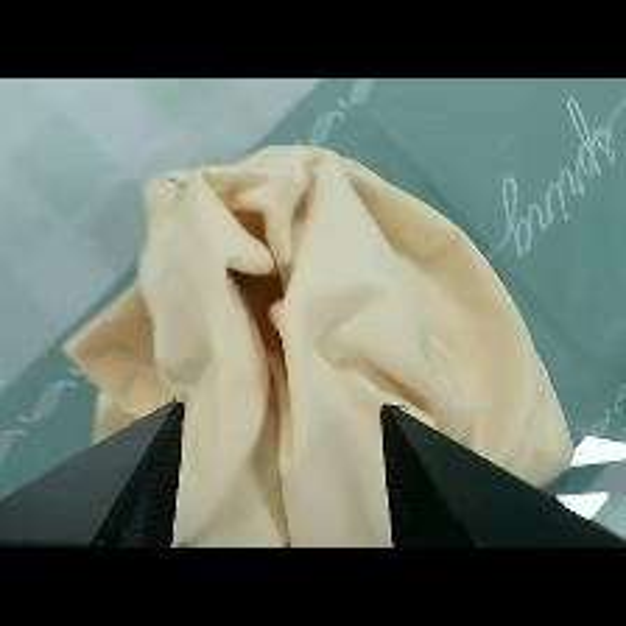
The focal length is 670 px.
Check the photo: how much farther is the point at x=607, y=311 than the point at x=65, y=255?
6.5cm.
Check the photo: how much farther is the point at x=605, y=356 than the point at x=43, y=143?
6.5cm.
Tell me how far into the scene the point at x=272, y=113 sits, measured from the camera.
36.4cm.
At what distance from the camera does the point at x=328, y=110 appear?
37.1cm.
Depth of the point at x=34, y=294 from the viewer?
33.8cm.
